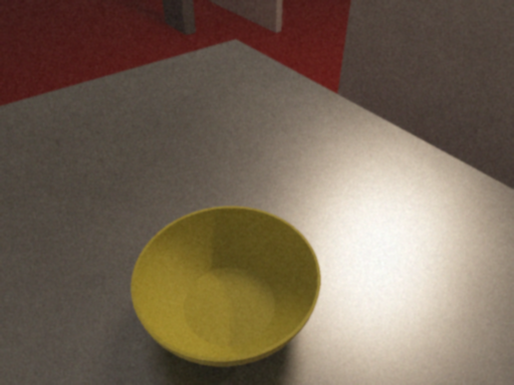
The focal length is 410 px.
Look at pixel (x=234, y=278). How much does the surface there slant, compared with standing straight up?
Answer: approx. 90 deg
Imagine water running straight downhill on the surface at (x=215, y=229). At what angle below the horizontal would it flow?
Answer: approx. 58 deg
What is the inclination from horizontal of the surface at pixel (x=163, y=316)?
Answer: approx. 46 deg
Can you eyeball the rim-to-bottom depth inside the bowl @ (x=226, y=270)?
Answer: approx. 3.3 cm
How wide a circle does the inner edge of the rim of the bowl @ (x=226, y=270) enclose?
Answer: approx. 10.2 cm
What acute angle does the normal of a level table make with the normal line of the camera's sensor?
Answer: approx. 48 deg
